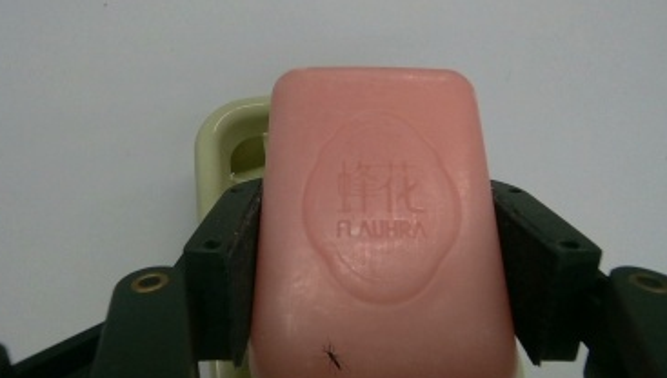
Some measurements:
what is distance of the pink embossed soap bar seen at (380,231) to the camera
7.9 centimeters

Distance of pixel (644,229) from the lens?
16.7 centimeters

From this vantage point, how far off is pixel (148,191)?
16.3 centimeters

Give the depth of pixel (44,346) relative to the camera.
13.6 centimeters

